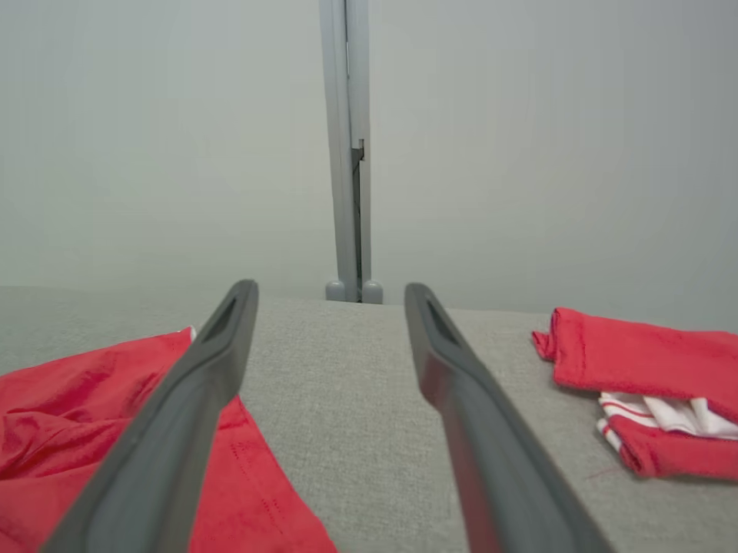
1. depth from camera for point (x=557, y=160)
56.5 centimetres
2. From the camera's point of view, is point (x=94, y=155) more than 100 centimetres away? (Y/N)
N
3. Camera-to-point (x=379, y=192) range?
62.4 centimetres
4. distance from camera to point (x=353, y=174)?
62.7 centimetres
5. From this vantage point, how far off is point (x=569, y=263)?
63.3 centimetres
